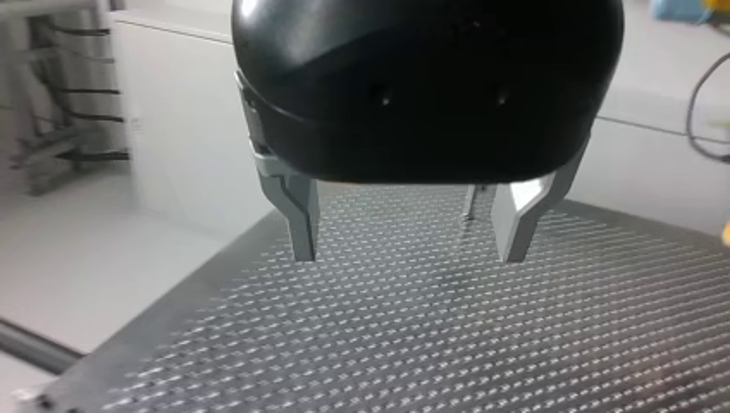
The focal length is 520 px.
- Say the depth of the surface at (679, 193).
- Approx. 1.21 m
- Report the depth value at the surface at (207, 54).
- Approx. 1.50 m
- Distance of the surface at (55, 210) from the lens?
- Approx. 2.00 m
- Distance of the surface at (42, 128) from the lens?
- Approx. 2.13 m
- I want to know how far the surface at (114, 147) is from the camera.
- Approx. 2.21 m
